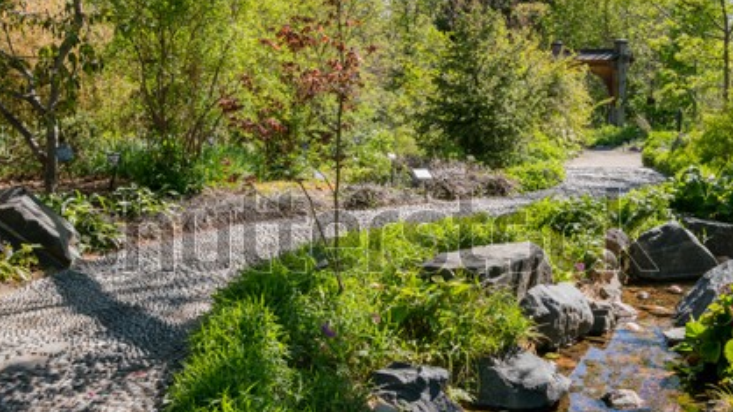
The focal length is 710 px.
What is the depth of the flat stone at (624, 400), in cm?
459.0
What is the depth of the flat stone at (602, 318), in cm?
589.8
